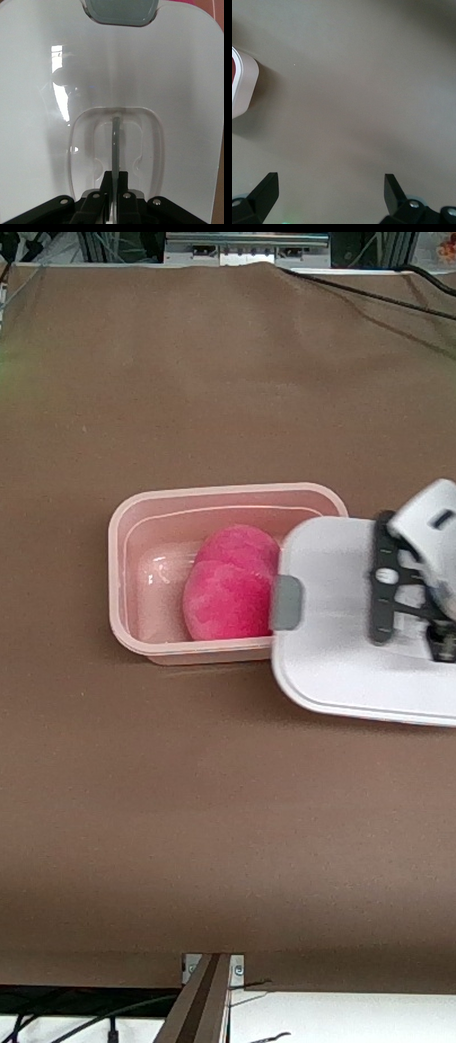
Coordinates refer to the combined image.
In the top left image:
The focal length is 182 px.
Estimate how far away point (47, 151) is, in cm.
18.7
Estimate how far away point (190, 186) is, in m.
0.214
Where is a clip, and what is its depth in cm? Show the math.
Position in the image: (121, 11)
Endpoints: (86, 13), (155, 13)
Size in the image = 155 - 86 = 69 px
Physical size ~ 6.4 cm
Depth = focal length * physical size / size in the image = 182 * 6.4 / 69 = 16.9 cm
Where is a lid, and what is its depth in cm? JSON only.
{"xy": [32, 93], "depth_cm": 17.4}
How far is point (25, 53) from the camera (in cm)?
16.4
